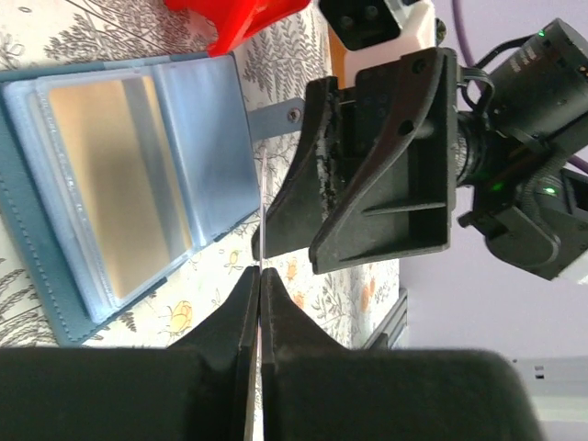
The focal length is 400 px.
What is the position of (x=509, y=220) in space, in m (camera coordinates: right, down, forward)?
(0.144, 0.000, 0.274)

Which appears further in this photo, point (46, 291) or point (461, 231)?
point (461, 231)

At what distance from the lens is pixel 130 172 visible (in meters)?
0.164

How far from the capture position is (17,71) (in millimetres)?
130

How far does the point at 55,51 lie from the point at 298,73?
226 mm

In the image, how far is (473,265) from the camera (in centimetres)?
76.4

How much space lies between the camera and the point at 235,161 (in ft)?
0.774

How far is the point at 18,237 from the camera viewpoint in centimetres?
13.1

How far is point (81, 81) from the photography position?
14.2 cm

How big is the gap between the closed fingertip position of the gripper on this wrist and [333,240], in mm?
42

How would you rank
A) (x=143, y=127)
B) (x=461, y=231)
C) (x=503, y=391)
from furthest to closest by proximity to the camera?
(x=461, y=231)
(x=143, y=127)
(x=503, y=391)

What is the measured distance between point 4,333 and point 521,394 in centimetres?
15.6

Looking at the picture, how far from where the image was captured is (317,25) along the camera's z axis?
0.377 meters

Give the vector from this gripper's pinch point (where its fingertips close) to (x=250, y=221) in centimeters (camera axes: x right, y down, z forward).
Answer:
(-1.9, -1.9, 12.6)

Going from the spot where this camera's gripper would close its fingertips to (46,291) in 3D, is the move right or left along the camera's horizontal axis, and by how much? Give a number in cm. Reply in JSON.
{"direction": "left", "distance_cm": 7.9}

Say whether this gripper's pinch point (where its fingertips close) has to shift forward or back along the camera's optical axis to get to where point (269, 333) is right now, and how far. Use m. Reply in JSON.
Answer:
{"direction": "back", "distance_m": 0.065}

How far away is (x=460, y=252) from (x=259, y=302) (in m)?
0.741

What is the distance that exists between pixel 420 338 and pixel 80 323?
0.789 metres

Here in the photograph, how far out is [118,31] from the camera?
17.1 centimetres

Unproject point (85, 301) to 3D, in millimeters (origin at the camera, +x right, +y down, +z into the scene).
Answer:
(-82, 32, 149)

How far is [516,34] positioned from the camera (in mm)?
679

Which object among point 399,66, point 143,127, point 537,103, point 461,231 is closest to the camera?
point 143,127

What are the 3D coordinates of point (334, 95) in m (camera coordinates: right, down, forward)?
(0.024, -0.076, 0.241)

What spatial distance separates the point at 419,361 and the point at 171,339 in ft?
0.642

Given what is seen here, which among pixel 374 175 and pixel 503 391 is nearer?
pixel 503 391

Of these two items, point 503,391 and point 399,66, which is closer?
point 503,391

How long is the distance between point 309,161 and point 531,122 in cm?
13.8
